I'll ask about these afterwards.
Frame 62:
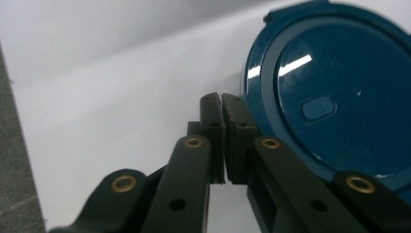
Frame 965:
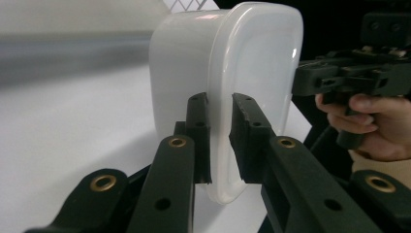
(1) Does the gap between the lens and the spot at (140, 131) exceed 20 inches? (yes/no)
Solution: No
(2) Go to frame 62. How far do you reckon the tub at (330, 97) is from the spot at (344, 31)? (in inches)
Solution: 2
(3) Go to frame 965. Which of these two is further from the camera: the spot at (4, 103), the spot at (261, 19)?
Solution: spot at (4, 103)
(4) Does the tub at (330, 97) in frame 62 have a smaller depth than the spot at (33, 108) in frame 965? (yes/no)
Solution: Yes
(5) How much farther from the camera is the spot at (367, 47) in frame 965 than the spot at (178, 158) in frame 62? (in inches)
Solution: 6
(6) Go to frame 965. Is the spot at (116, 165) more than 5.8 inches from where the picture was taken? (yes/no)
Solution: Yes
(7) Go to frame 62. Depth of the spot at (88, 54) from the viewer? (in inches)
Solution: 8
